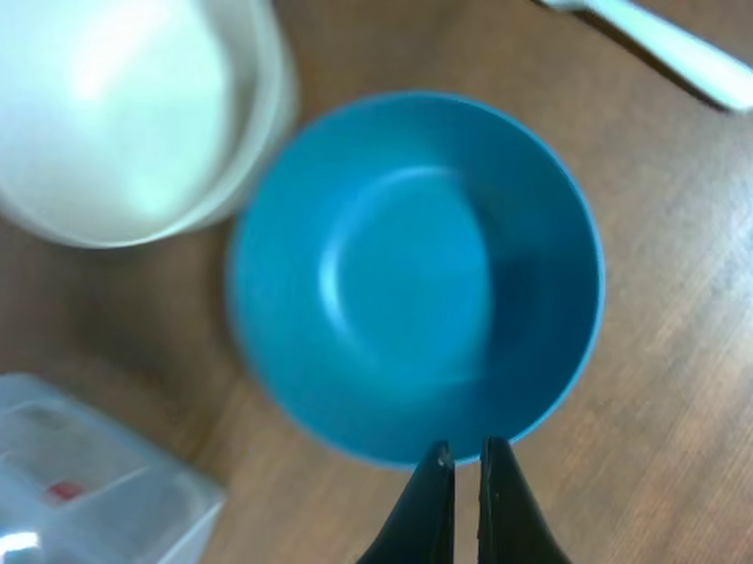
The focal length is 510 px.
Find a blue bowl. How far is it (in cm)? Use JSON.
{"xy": [418, 265], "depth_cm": 28.9}
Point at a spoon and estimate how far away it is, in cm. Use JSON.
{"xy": [725, 79], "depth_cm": 26.4}
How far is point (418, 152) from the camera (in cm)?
27.3
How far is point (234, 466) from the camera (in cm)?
31.1
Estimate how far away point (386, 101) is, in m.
0.243
